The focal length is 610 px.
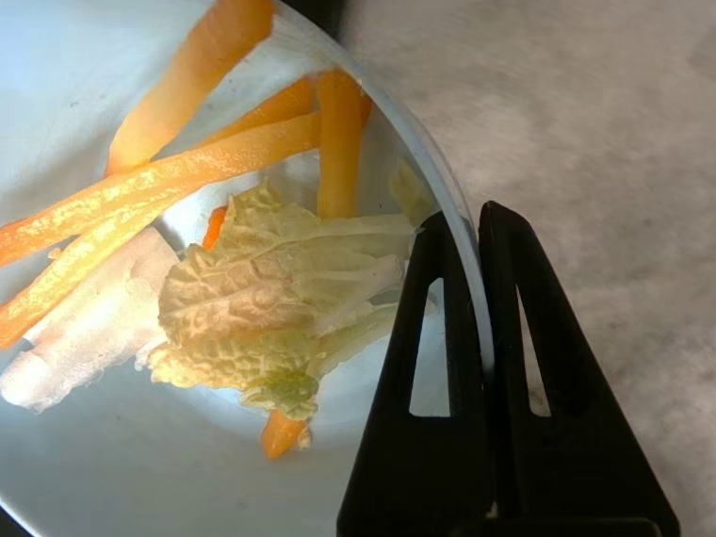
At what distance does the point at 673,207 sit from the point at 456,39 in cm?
33.0

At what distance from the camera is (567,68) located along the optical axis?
63.7cm

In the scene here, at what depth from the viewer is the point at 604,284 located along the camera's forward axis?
0.740m

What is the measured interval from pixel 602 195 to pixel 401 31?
0.302m

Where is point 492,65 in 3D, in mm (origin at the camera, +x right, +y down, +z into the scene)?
(145, -219, 636)

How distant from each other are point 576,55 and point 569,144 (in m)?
0.098

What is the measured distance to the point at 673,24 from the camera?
2.028 feet

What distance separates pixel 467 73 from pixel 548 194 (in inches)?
6.84

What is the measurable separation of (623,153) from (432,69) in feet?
0.800

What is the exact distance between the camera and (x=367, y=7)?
0.630 metres

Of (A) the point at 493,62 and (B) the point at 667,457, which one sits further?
(B) the point at 667,457

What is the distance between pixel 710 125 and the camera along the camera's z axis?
0.647 m

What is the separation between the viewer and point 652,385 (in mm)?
781

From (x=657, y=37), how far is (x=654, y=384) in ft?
1.461

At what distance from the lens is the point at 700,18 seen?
2.014ft

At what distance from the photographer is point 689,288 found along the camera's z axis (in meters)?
0.729

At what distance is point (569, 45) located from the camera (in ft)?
2.050

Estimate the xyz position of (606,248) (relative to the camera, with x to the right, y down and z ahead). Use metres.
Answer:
(0.307, -0.025, 0.721)

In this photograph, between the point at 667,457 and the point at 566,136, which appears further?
the point at 667,457

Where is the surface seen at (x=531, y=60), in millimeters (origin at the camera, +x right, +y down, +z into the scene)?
(187, -224, 630)
